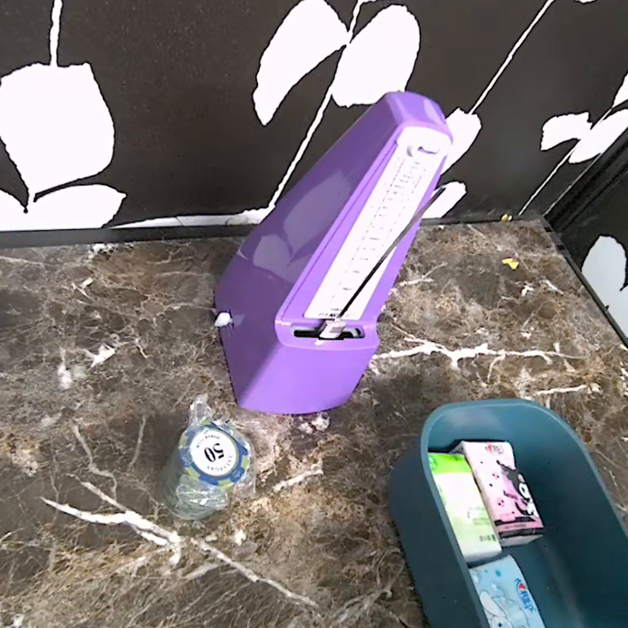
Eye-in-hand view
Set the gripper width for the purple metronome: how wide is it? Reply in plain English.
Probably around 9.8 centimeters.
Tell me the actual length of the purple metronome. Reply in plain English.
around 19.6 centimeters
